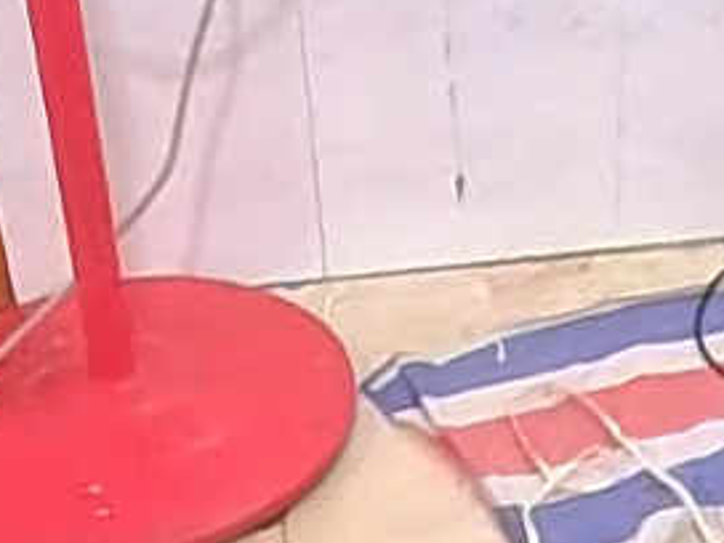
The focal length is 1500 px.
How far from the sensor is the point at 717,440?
1.318 meters

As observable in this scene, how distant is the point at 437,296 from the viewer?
168.6 centimetres

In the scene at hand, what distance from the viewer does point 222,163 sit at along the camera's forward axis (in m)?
1.648

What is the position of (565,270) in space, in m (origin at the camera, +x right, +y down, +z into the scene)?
(0.229, -0.001, 1.666)

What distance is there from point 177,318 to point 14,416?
0.254 m

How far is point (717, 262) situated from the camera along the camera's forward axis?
160.7 cm

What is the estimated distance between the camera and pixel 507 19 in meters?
1.566

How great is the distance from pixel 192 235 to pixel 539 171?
399 mm

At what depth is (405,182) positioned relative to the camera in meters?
1.635

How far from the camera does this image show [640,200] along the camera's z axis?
64.19 inches

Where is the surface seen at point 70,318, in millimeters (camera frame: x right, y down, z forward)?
(-277, 45, 1468)

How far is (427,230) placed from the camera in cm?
165.5

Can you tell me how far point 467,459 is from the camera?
1367mm

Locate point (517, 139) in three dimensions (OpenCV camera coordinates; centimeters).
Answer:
(16.9, -14.2, 160.7)

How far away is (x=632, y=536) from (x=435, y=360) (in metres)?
0.372

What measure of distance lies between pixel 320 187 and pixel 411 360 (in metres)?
0.229
